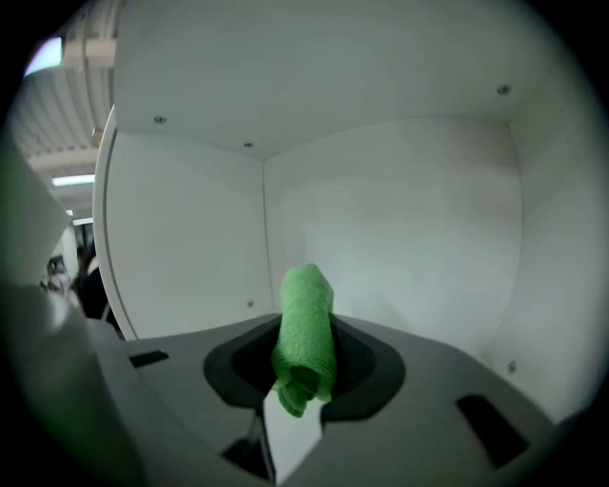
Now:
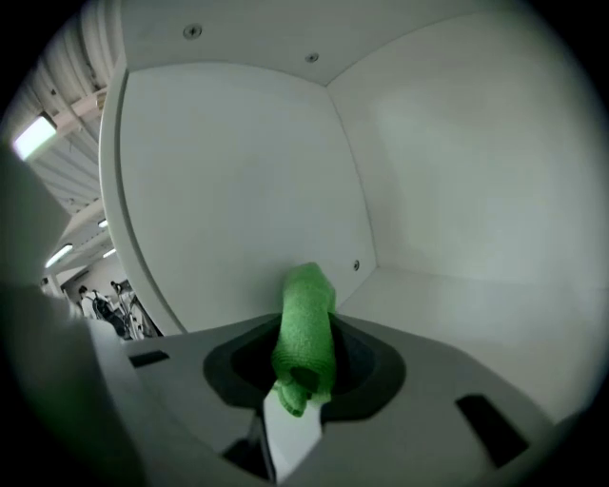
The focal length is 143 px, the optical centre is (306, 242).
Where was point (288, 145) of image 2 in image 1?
[206, 215]
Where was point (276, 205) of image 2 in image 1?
[188, 257]
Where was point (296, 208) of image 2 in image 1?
[202, 260]
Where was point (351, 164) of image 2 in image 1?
[262, 226]
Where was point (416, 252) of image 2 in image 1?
hidden
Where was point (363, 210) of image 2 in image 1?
[264, 262]
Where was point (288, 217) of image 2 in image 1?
[195, 265]
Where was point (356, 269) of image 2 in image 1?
[250, 306]
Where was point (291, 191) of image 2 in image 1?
[200, 248]
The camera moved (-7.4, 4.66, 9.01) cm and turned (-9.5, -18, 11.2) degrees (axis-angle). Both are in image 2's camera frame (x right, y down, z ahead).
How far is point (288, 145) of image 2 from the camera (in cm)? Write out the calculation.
Same point in image 1: (206, 215)
Lens distortion: too large to triangulate
Estimated depth ≈ 12.6 cm
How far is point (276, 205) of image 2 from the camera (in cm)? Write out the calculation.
Same point in image 1: (188, 257)
Lens distortion: too large to triangulate
Estimated depth ≈ 12.0 cm
